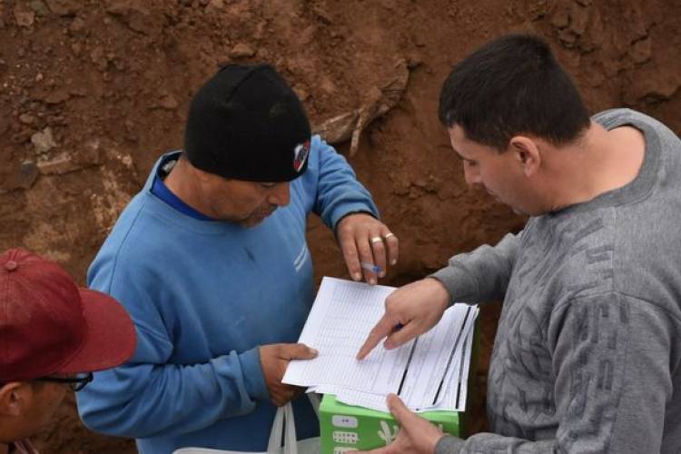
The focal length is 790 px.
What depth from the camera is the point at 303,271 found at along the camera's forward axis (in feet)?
8.26

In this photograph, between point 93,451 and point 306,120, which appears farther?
point 93,451

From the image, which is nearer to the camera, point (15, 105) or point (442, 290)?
point (442, 290)

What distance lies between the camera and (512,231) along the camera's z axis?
4562 millimetres

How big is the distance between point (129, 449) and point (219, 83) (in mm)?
2717

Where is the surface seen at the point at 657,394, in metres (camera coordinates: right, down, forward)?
(0.64, 0.34, 1.59)

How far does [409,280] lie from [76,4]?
233 cm

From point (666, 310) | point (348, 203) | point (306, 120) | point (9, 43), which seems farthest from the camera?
point (9, 43)

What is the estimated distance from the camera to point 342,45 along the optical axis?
4.28 metres

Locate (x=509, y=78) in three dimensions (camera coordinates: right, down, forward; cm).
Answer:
(37, -33, 174)

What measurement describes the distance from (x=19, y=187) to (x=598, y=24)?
3275 millimetres

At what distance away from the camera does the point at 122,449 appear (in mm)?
4176

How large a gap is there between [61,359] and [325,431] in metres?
0.74

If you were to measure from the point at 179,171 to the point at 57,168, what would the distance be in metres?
2.02

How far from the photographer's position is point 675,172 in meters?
1.75

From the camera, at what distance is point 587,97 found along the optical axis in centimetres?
453

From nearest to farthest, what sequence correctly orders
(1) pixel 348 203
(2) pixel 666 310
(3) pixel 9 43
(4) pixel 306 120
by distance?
(2) pixel 666 310, (4) pixel 306 120, (1) pixel 348 203, (3) pixel 9 43

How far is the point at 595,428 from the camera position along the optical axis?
1.62 meters

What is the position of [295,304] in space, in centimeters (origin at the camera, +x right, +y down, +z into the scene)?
(-14, 24, 247)

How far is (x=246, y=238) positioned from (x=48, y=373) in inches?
31.2

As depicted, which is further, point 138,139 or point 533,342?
point 138,139

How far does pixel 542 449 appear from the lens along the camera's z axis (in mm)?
1766

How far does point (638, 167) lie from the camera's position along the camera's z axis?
1737 millimetres
